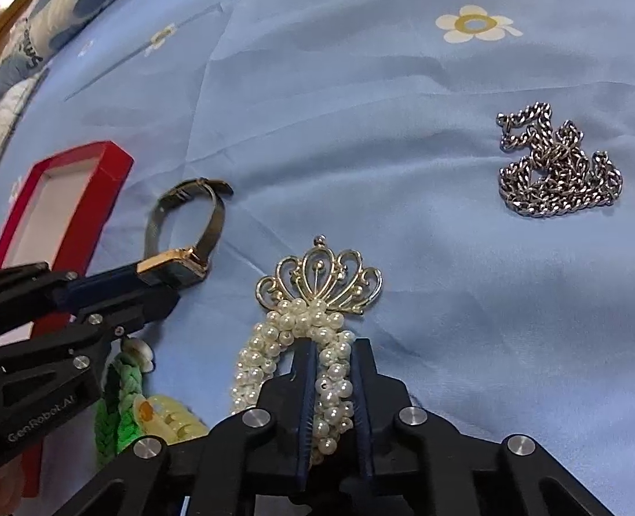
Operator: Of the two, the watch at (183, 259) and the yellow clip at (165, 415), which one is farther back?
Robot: It's the watch.
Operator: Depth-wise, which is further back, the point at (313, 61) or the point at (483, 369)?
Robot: The point at (313, 61) is the more distant one.
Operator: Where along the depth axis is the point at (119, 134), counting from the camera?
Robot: Roughly 26.8 cm from the viewpoint.
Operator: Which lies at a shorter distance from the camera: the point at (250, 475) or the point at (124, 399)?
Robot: The point at (250, 475) is nearer.
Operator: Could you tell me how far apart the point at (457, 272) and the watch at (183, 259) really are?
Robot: roughly 12.0 cm
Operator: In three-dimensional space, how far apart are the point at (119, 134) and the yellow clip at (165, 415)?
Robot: Close to 25.2 cm.
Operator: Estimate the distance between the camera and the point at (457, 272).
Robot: Its depth is about 12.3 cm.
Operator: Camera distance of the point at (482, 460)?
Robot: Roughly 6.5 cm from the viewpoint.
